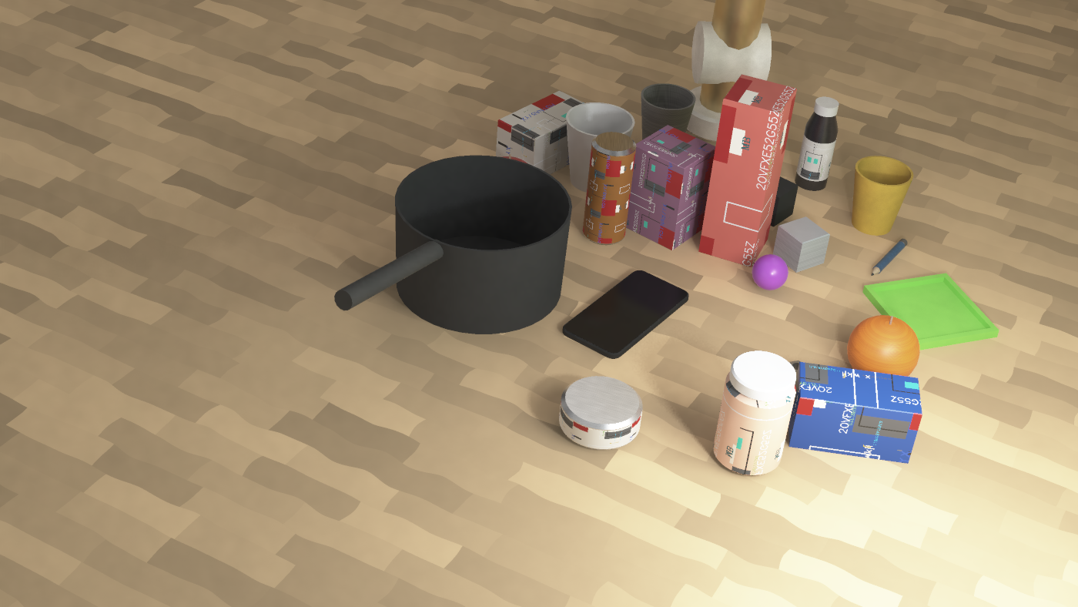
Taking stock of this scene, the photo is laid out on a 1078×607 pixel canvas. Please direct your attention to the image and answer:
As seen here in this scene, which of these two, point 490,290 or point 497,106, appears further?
point 497,106

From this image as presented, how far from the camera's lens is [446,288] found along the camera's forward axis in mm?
1649

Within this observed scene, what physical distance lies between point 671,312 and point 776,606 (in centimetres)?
44.4

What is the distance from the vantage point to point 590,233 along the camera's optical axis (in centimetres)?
183.5

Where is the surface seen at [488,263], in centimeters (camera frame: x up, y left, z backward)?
(4.3, 5.5, -162.0)

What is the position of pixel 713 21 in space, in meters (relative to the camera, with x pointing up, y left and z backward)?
(0.377, -0.233, -2.004)

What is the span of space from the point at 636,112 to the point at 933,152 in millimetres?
417

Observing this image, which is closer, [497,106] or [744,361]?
[744,361]

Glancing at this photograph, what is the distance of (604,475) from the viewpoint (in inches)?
59.37

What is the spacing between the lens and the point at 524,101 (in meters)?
2.119

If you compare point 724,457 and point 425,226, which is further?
point 425,226

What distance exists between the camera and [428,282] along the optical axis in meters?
1.657

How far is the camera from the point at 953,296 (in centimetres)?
180.0

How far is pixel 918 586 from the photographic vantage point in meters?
1.415

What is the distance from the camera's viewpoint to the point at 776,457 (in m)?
1.514

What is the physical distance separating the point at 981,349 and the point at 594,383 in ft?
1.568

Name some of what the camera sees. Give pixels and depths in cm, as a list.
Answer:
- pot [476, 220]: 181.7 cm

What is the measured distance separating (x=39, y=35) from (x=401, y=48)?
0.523 metres
